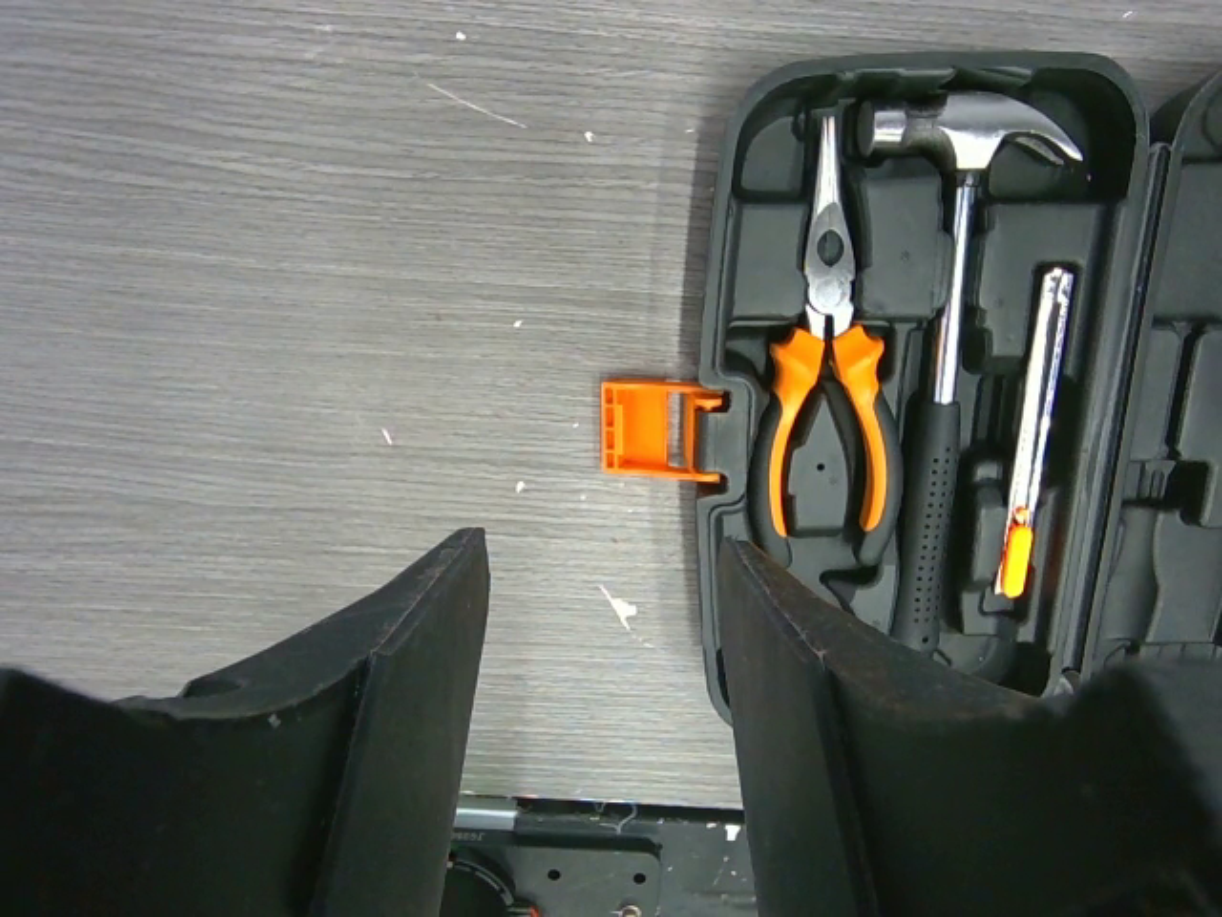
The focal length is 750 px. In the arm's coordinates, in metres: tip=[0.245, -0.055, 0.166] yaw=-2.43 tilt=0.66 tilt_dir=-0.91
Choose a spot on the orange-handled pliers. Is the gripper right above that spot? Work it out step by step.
Orange-handled pliers: at (829, 266)
Spot straight below the gripper: (591, 417)
Offset right in the picture ≈ 0.082 m
Offset up in the picture ≈ 0.059 m
Picture right, in the arm's axes = (cos(yaw), sin(yaw)) = (cos(-2.43), sin(-2.43)) = (-0.757, -0.653)
Picture up, in the arm's axes = (-sin(yaw), cos(yaw)) = (0.653, -0.757)
Move = offset right · picture right + offset up · picture up = 0.082 · (-0.757, -0.653) + 0.059 · (0.653, -0.757) = (-0.024, -0.098) m
New position = tip + move = (0.245, -0.055) + (-0.024, -0.098) = (0.221, -0.153) m
Length of the move = √((-0.024)² + (-0.098)²) = 0.101 m
Lined up (within 0.02 m)? 0.101 ≥ 0.02, so no
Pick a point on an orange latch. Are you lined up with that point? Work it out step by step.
Orange latch: at (638, 447)
Spot straight below the gripper: (591, 417)
Offset right in the picture ≈ 0.018 m
Offset up in the picture ≈ -0.011 m
Picture right, in the arm's axes = (cos(yaw), sin(yaw)) = (cos(-2.43), sin(-2.43)) = (-0.757, -0.653)
Picture up, in the arm's axes = (-sin(yaw), cos(yaw)) = (0.653, -0.757)
Move = offset right · picture right + offset up · picture up = 0.018 · (-0.757, -0.653) + (-0.011) · (0.653, -0.757) = (-0.021, -0.003) m
New position = tip + move = (0.245, -0.055) + (-0.021, -0.003) = (0.224, -0.058) m
Length of the move = √((-0.021)² + (-0.003)²) = 0.021 m
Lined up (within 0.02 m)? 0.021 ≥ 0.02, so no
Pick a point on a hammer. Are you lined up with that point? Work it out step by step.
Hammer: at (961, 128)
Spot straight below the gripper: (591, 417)
Offset right in the picture ≈ 0.124 m
Offset up in the picture ≈ 0.103 m
Picture right, in the arm's axes = (cos(yaw), sin(yaw)) = (cos(-2.43), sin(-2.43)) = (-0.757, -0.653)
Picture up, in the arm's axes = (-sin(yaw), cos(yaw)) = (0.653, -0.757)
Move = offset right · picture right + offset up · picture up = 0.124 · (-0.757, -0.653) + 0.103 · (0.653, -0.757) = (-0.027, -0.159) m
New position = tip + move = (0.245, -0.055) + (-0.027, -0.159) = (0.218, -0.214) m
Length of the move = √((-0.027)² + (-0.159)²) = 0.161 m
Lined up (within 0.02 m)? 0.161 ≥ 0.02, so no
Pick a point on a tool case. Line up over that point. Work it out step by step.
Tool case: at (1127, 554)
Spot straight below the gripper: (591, 417)
Offset right in the picture ≈ 0.208 m
Offset up in the picture ≈ -0.048 m
Picture right, in the arm's axes = (cos(yaw), sin(yaw)) = (cos(-2.43), sin(-2.43)) = (-0.757, -0.653)
Picture up, in the arm's axes = (-sin(yaw), cos(yaw)) = (0.653, -0.757)
Move = offset right · picture right + offset up · picture up = 0.208 · (-0.757, -0.653) + (-0.048) · (0.653, -0.757) = (-0.189, -0.099) m
New position = tip + move = (0.245, -0.055) + (-0.189, -0.099) = (0.056, -0.154) m
Length of the move = √((-0.189)² + (-0.099)²) = 0.213 m
Lined up before the move (within 0.02 m)? 0.213 ≥ 0.02, so no
